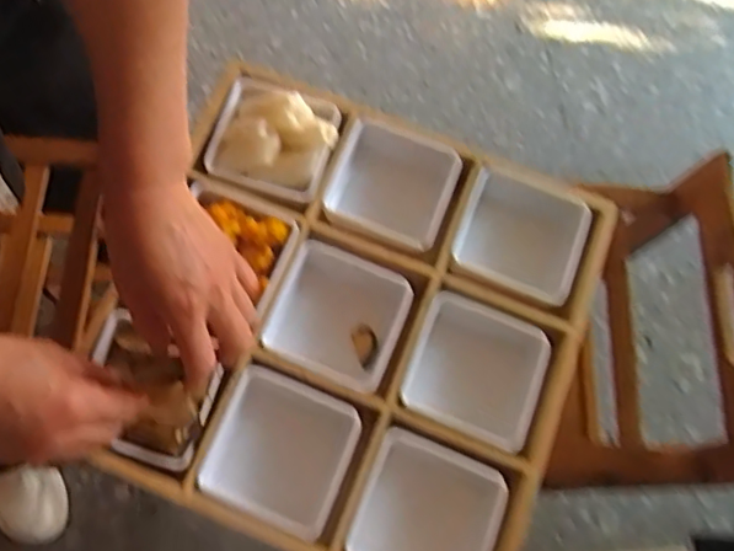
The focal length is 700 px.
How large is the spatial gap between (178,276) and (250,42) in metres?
1.025

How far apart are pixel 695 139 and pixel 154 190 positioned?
122.2 cm

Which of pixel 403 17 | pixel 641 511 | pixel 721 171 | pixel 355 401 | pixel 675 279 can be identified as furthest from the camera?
pixel 403 17

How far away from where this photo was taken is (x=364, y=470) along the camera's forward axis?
1.615ft

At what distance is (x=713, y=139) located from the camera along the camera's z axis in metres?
1.363

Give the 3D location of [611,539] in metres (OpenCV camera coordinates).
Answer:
(0.363, 0.394, 1.096)

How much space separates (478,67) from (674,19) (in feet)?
1.371

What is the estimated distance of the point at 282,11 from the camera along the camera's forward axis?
135.3 centimetres

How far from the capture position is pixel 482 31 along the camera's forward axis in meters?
1.383

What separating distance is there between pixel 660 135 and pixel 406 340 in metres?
1.020

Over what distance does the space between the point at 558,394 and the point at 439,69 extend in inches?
37.51

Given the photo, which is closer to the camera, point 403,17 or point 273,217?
point 273,217

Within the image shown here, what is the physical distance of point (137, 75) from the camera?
14.72 inches

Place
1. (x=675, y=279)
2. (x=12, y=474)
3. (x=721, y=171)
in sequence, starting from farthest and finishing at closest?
(x=675, y=279) → (x=12, y=474) → (x=721, y=171)

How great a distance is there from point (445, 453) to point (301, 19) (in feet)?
3.509

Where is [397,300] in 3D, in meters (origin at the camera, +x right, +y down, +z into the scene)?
(0.022, 0.019, 0.532)

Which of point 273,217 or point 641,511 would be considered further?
point 641,511

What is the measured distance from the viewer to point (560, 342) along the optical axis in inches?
20.92

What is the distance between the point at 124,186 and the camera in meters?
0.396

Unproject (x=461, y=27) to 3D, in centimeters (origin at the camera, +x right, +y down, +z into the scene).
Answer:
(18.5, -49.2, 139.1)

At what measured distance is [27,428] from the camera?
15.45 inches

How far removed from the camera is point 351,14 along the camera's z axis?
135.8 cm
